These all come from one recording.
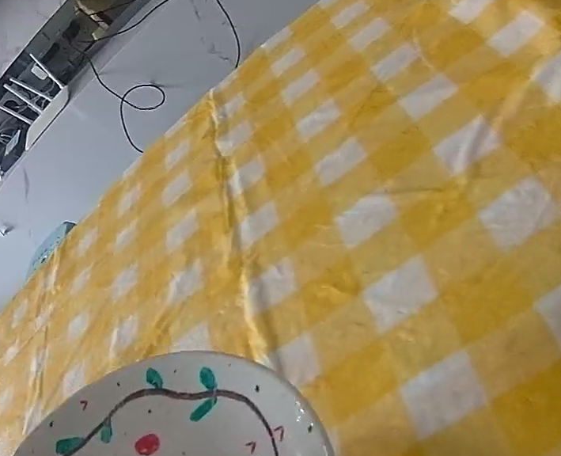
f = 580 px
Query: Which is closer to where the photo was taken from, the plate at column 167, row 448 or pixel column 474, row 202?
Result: The nearer one is the plate at column 167, row 448.
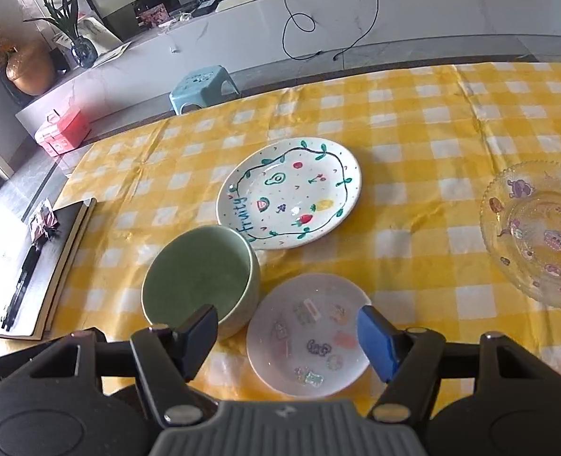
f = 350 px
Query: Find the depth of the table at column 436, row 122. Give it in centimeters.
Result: Around 34.9 cm.
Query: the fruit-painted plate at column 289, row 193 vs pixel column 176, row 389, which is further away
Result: The fruit-painted plate at column 289, row 193 is more distant.
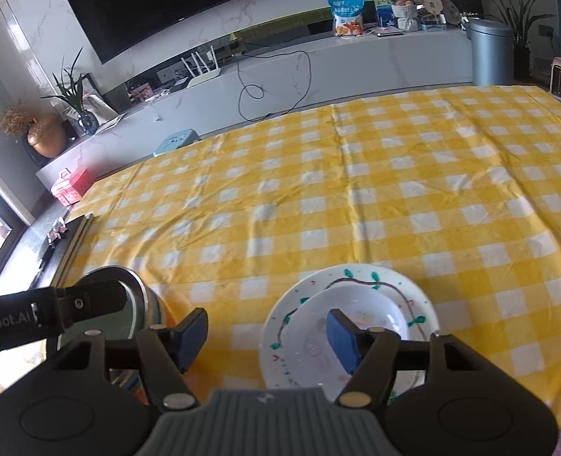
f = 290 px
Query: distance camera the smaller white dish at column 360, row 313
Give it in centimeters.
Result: I'd say 23.2 cm.
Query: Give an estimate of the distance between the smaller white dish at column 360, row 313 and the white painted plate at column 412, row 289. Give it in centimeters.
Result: They're about 4.8 cm apart.
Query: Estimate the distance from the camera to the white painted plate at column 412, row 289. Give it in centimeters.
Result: About 22.8 cm from the camera.
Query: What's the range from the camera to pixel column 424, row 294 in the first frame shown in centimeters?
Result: 24.6 cm or so.
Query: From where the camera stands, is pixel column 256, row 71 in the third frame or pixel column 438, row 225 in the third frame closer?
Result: pixel column 438, row 225 in the third frame
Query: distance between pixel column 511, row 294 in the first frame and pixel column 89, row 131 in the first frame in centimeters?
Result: That's roughly 149.5 cm.
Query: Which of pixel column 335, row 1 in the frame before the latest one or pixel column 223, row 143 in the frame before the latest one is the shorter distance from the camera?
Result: Going with pixel column 223, row 143 in the frame before the latest one.
